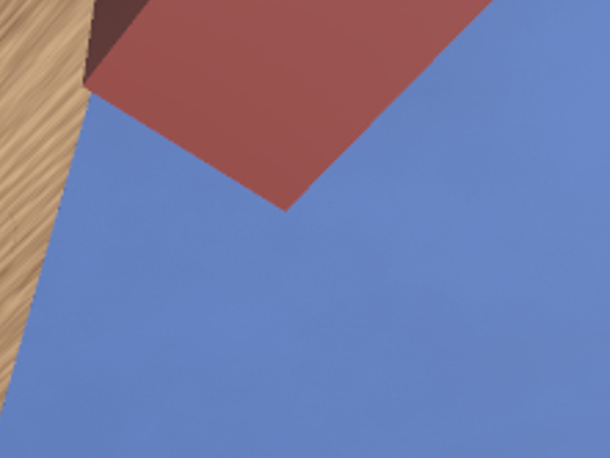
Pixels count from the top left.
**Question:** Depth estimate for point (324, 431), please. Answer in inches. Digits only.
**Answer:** 11.6

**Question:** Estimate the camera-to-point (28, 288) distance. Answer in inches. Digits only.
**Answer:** 10.2

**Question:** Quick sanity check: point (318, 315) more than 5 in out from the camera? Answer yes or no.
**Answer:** yes

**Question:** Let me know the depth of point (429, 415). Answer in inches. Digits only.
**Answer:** 11.5

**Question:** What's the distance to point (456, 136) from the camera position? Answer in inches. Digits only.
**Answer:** 9.6

